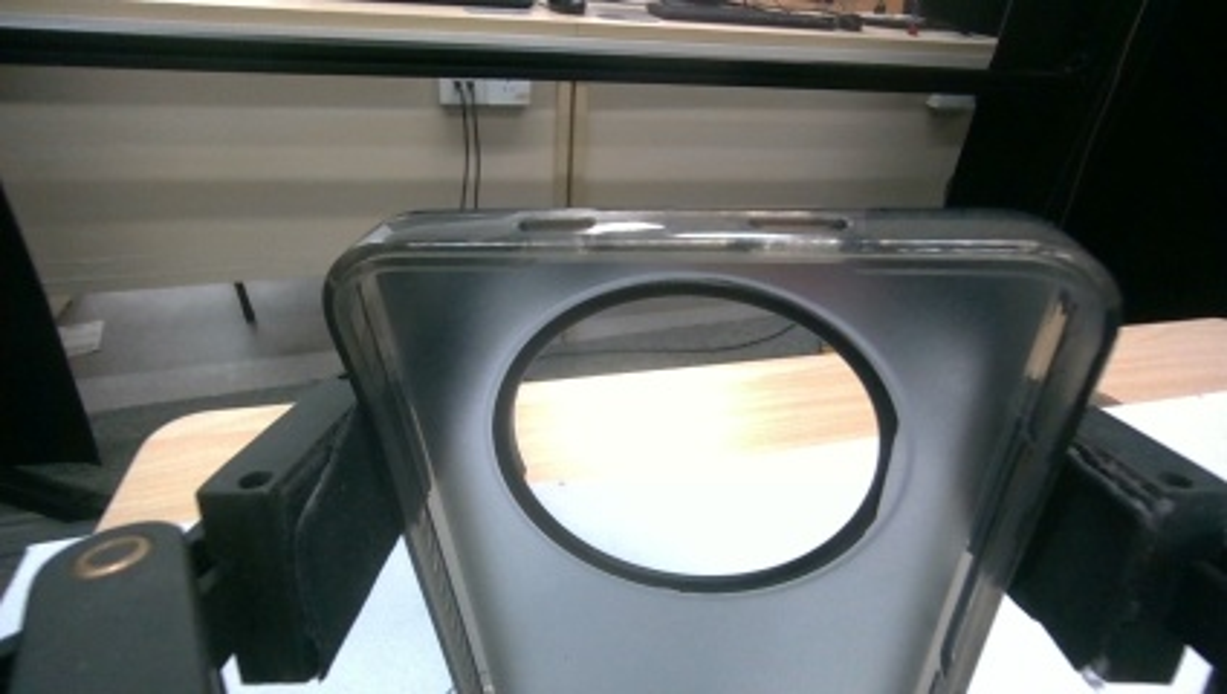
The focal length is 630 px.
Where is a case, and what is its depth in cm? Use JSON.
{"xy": [959, 302], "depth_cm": 6.3}
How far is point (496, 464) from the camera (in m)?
0.077
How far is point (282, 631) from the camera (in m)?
0.064
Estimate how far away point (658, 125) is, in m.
1.352
